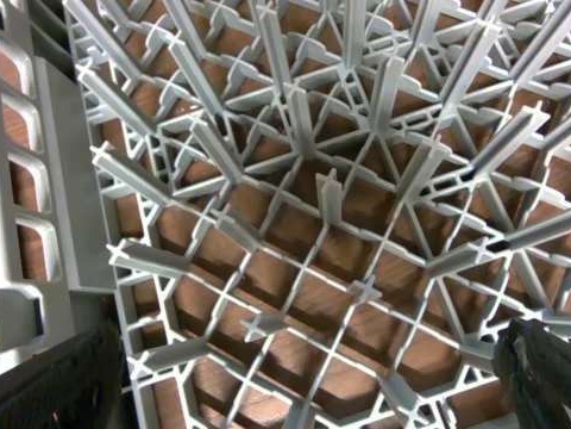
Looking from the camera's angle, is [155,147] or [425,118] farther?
[155,147]

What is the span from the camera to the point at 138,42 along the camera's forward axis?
317mm

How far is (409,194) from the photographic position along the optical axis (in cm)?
23.9

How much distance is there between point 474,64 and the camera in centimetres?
21.6

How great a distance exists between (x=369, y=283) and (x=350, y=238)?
1.85 inches

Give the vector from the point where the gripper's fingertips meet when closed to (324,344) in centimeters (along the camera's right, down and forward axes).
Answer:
(1.9, 4.3, 13.4)

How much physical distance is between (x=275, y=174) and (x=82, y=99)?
0.161 metres

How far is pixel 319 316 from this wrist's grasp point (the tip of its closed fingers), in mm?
167

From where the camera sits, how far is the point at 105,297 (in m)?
0.253

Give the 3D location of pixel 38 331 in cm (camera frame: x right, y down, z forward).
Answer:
(-12.2, 5.8, 19.6)

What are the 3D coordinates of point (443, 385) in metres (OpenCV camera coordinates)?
(0.098, 0.106, 0.235)

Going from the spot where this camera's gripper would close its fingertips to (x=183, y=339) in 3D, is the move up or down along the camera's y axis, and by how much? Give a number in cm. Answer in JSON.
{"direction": "down", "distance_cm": 4.5}

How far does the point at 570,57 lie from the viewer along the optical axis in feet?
0.867

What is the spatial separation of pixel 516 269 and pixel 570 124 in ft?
0.313

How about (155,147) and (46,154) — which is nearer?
(46,154)

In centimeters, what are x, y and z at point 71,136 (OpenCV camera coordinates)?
(-14.7, -5.4, 27.3)

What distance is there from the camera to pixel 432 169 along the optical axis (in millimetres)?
200

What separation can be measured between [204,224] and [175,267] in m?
0.036

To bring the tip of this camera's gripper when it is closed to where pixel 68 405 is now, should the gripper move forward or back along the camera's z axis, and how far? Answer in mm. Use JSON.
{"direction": "back", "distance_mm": 21}

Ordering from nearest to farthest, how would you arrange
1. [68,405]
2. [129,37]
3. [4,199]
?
[68,405]
[4,199]
[129,37]

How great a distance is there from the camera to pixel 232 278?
0.245 metres

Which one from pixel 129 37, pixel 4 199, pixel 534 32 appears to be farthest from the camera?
pixel 129 37

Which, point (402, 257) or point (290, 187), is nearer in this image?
point (402, 257)

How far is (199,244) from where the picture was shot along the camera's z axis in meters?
0.270

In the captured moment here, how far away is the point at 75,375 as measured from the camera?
0.074 m

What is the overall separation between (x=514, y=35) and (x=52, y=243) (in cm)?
33.8

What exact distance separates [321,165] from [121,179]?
0.130 metres
